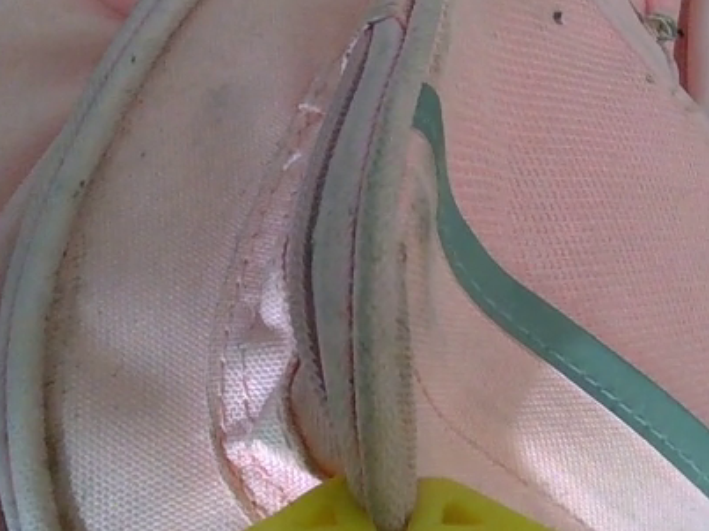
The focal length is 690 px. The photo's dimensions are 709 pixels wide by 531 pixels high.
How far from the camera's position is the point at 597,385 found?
11.9 centimetres

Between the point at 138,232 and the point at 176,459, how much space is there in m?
0.040

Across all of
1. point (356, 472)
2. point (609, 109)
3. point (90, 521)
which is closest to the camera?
point (356, 472)

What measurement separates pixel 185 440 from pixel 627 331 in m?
0.087

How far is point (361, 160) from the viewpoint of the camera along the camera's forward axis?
9.2 centimetres

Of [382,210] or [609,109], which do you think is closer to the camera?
[382,210]

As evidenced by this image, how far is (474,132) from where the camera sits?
11.7cm

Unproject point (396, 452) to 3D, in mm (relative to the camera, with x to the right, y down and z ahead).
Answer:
(5, 22, 81)

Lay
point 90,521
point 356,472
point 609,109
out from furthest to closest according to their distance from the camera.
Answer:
point 609,109, point 90,521, point 356,472

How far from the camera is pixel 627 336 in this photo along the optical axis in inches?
5.36

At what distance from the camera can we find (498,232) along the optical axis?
0.385ft

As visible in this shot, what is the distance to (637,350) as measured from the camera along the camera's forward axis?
138mm

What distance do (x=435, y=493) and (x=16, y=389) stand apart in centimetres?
6.9

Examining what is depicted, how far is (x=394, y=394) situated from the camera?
8.3cm

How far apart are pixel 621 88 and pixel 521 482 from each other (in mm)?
89

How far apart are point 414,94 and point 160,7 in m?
0.063

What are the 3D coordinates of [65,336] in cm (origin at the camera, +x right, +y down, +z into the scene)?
(-4.8, 1.2, 11.7)

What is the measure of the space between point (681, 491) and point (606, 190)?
0.060 metres

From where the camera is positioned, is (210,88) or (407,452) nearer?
(407,452)

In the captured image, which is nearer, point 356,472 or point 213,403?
point 356,472

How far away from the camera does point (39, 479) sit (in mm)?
110

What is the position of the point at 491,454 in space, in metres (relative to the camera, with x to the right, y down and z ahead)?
(0.021, 0.029, 0.107)

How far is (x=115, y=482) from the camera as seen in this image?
11.3 centimetres
